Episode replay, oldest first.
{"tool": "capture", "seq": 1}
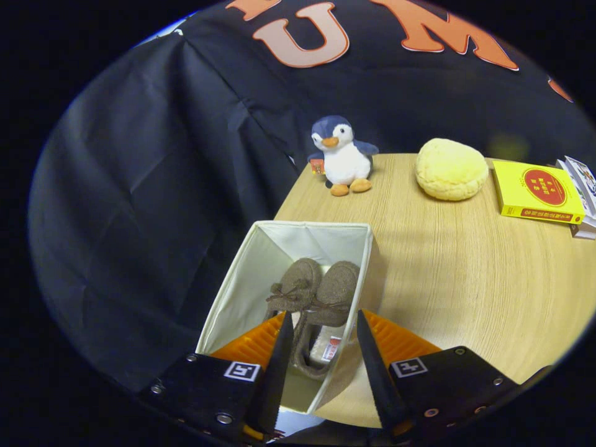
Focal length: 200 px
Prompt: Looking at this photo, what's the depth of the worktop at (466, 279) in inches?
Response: 10.0

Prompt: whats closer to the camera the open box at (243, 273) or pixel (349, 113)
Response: open box at (243, 273)

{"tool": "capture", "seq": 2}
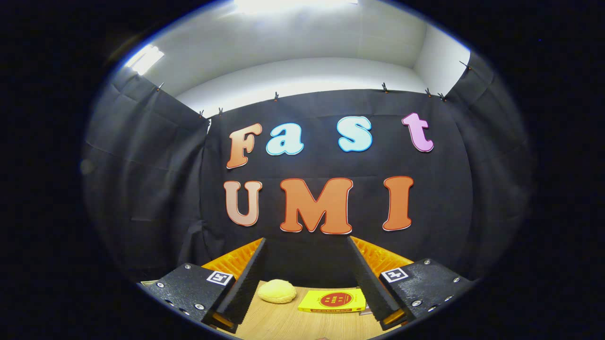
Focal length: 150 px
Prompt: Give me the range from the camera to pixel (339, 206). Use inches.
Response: 28.4

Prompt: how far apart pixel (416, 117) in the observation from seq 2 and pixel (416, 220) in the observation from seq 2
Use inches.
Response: 26.1

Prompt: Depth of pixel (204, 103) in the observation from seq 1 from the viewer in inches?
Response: 25.5

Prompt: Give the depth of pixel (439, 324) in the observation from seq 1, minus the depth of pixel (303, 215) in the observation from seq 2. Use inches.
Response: -20.9

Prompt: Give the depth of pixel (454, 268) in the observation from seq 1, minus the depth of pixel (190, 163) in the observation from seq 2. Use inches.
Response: -27.9

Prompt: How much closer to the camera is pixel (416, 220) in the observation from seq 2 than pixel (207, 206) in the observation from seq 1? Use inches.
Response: 6.3

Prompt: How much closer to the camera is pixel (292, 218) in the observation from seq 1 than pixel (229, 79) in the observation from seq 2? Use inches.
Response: 46.4

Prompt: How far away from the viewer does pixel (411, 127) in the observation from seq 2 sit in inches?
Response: 26.9

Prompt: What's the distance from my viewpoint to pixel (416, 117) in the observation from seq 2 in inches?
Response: 26.8

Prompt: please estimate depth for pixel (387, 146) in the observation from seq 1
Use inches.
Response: 25.4

